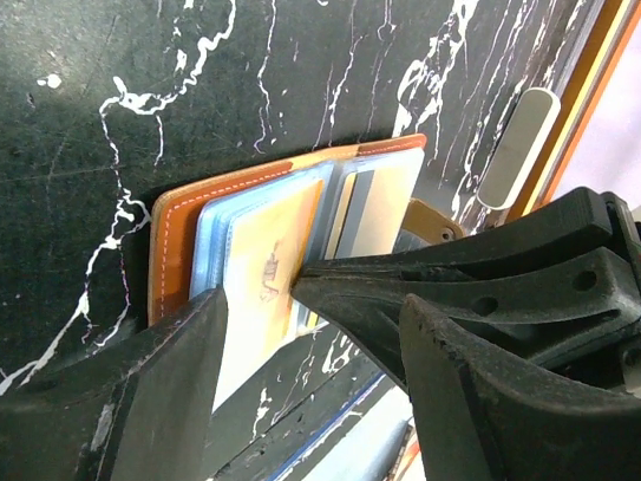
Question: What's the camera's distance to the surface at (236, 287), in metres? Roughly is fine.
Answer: approximately 0.16m

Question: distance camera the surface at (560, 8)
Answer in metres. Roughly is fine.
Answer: approximately 0.36m

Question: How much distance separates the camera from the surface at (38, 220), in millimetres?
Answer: approximately 104mm

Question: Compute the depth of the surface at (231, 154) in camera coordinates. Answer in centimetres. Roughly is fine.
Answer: approximately 14cm

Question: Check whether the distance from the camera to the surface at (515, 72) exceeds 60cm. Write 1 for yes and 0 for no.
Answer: 0

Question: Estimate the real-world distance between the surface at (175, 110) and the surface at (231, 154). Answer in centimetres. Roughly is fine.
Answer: approximately 3cm

